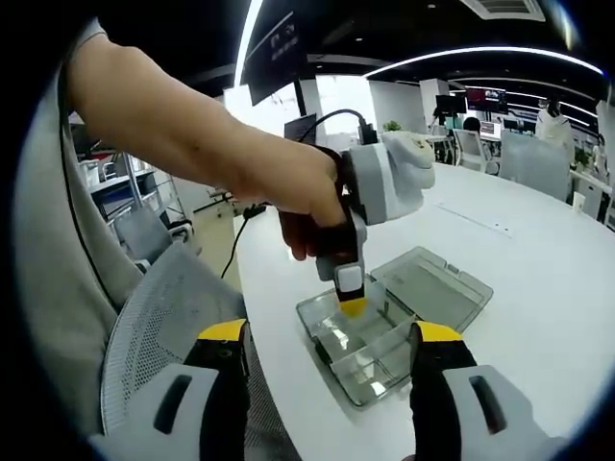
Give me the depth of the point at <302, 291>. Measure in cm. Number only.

35.1

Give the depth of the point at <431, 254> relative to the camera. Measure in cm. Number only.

30.9

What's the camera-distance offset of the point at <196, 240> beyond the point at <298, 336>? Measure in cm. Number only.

226.2

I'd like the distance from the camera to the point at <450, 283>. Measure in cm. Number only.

26.7

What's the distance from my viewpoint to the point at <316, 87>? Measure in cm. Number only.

386.7

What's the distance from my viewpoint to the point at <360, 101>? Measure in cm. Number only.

427.9

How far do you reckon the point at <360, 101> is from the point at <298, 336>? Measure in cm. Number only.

540.9

